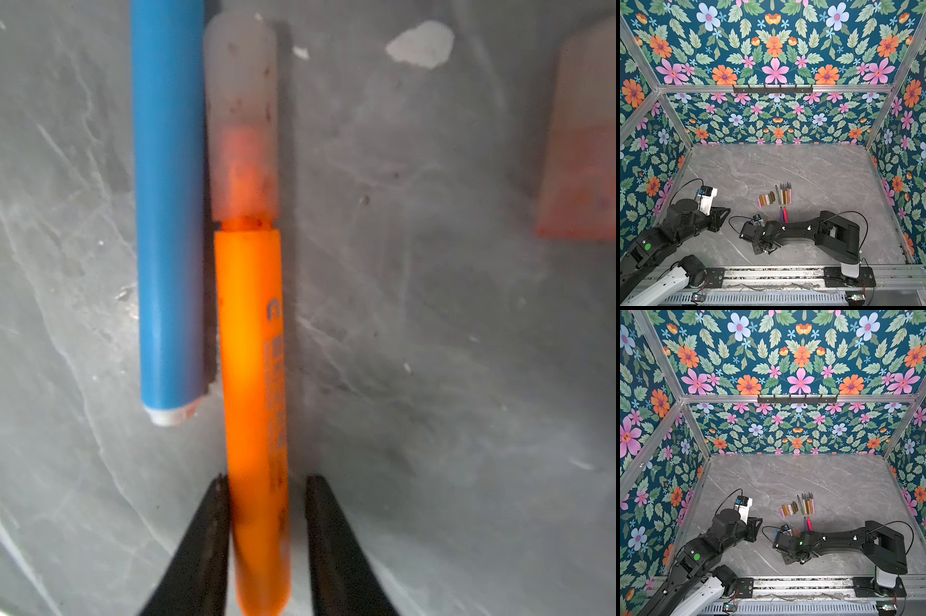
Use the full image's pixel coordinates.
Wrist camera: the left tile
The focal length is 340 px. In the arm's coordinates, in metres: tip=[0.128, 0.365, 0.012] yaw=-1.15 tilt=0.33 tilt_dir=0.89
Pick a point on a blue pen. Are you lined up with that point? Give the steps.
Blue pen: pixel (171, 214)
Where the gripper would land: (259, 494)
Gap right in the image ≈ -0.016 m
Gap up in the image ≈ 0.070 m
Image right, in the arm's axes = (cos(yaw), sin(yaw)) = (cos(-1.15), sin(-1.15)) = (0.408, -0.913)
Image up, in the arm's axes = (-sin(yaw), cos(yaw)) = (0.913, 0.408)
Move = gap right * image right + gap up * image up = -0.016 * (0.408, -0.913) + 0.070 * (0.913, 0.408) = (0.057, 0.043) m
New position = tip + move = (0.128, 0.365) + (0.057, 0.043) = (0.185, 0.408) m
Distance to move = sqrt(0.057^2 + 0.043^2) = 0.071 m
Lined up (within 0.02 m)? 0.071 >= 0.02, so no
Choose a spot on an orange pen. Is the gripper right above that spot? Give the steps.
Orange pen: pixel (250, 346)
Where the gripper would land: (259, 494)
Gap right in the image ≈ 0.001 m
Gap up in the image ≈ 0.043 m
Image right, in the arm's axes = (cos(yaw), sin(yaw)) = (cos(-1.15), sin(-1.15)) = (0.408, -0.913)
Image up, in the arm's axes = (-sin(yaw), cos(yaw)) = (0.913, 0.408)
Move = gap right * image right + gap up * image up = 0.001 * (0.408, -0.913) + 0.043 * (0.913, 0.408) = (0.040, 0.017) m
New position = tip + move = (0.128, 0.365) + (0.040, 0.017) = (0.168, 0.382) m
Distance to move = sqrt(0.040^2 + 0.017^2) = 0.043 m
Lined up (within 0.02 m)? 0.043 >= 0.02, so no
